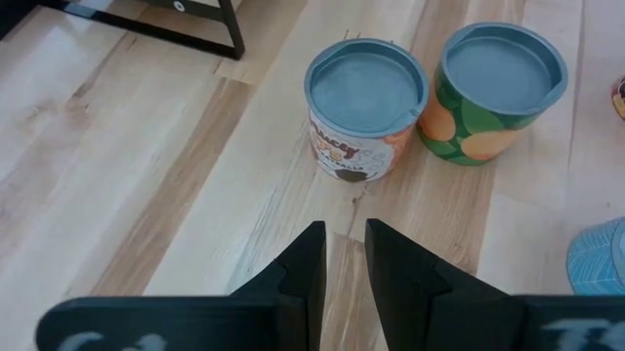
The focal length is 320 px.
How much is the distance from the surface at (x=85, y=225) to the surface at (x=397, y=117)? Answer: 20.2 cm
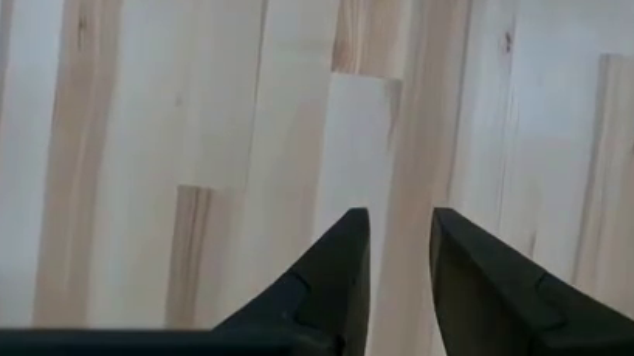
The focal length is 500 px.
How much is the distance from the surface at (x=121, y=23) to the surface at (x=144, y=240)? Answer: 13.8 cm
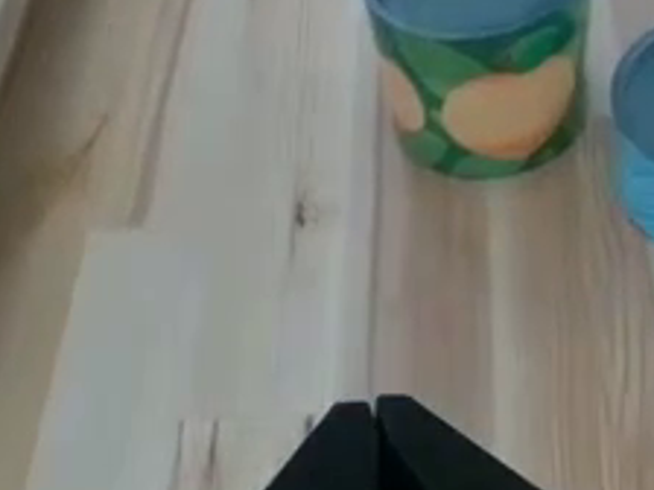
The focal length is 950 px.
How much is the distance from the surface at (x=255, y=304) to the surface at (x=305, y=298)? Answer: 1.5 cm
